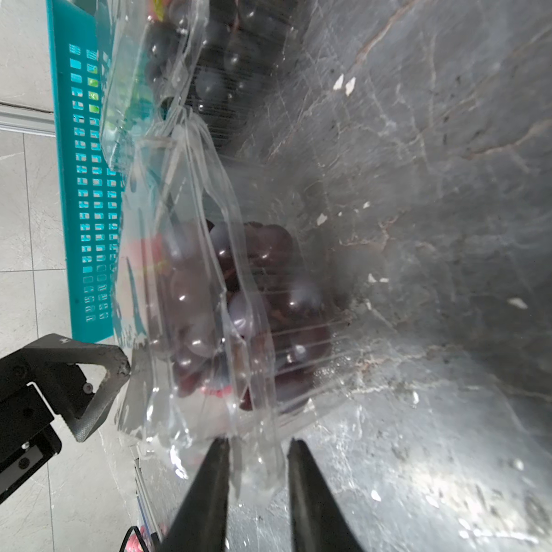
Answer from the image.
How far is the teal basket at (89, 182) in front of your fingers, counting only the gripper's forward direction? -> 250 millimetres.
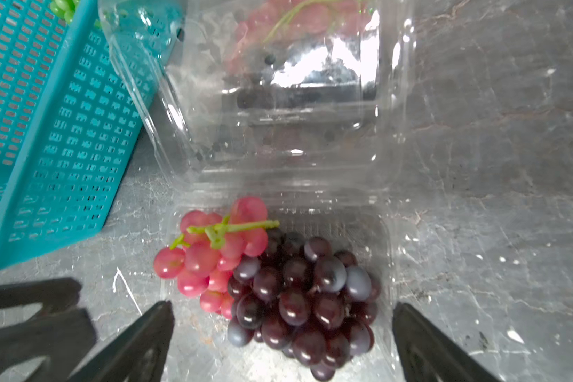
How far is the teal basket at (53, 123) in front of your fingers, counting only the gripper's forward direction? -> 122 millimetres.
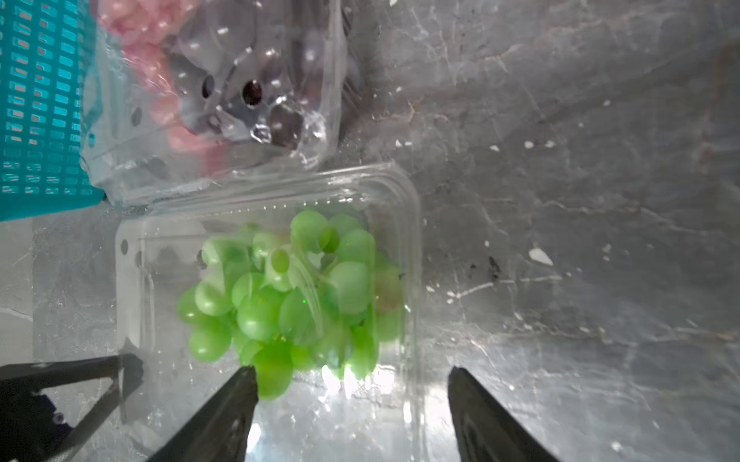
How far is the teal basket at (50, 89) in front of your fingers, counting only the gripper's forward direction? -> 194 millimetres.
